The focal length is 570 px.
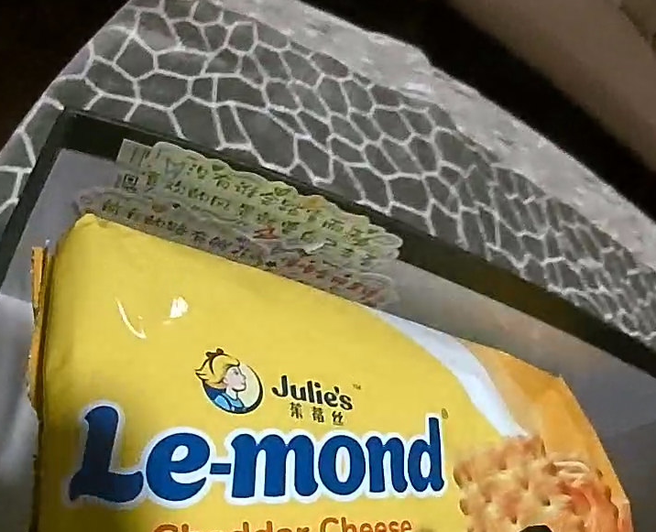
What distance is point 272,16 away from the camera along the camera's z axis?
41.7 cm

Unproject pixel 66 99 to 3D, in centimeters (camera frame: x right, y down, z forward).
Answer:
(-14.3, -10.0, 28.7)

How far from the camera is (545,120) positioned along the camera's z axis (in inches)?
39.83

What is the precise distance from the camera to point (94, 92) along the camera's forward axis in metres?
0.299

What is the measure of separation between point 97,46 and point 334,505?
1.038 feet

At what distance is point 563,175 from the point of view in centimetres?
51.7

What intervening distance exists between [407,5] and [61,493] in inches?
37.35

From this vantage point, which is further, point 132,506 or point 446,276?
point 446,276

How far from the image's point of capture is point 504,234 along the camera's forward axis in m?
0.412

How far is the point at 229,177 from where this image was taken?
158 mm

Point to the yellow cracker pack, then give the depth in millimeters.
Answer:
(278,484), 111 millimeters

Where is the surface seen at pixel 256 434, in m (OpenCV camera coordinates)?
(-0.015, 0.035, 0.114)

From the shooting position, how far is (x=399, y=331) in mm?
166

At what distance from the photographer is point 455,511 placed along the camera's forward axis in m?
0.136

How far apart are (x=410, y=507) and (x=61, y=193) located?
0.129m

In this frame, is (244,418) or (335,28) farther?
(335,28)

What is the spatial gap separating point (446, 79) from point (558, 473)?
15.71 inches

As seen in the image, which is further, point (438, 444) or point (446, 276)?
point (446, 276)
